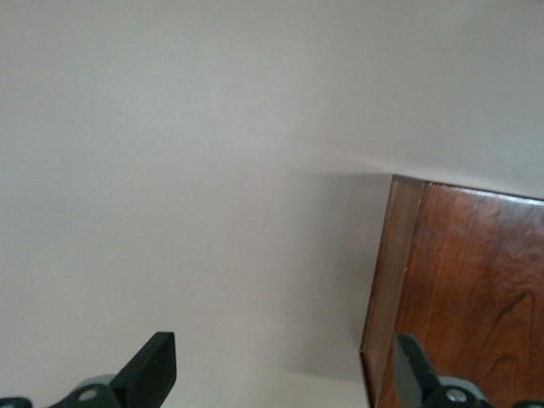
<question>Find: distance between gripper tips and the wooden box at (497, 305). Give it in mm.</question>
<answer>397 millimetres</answer>
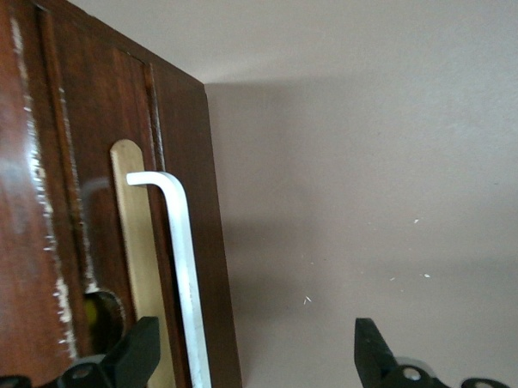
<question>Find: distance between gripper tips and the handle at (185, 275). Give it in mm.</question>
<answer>62 millimetres</answer>
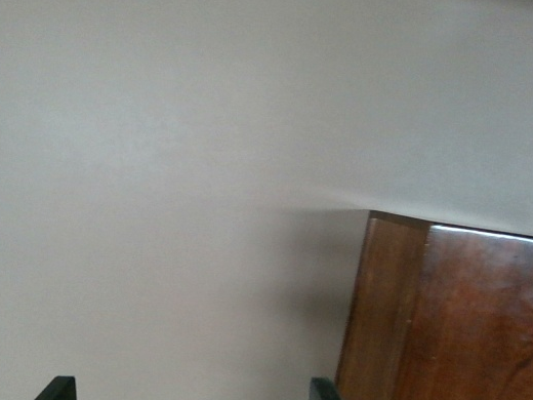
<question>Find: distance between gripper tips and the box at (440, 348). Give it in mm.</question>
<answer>392 millimetres</answer>
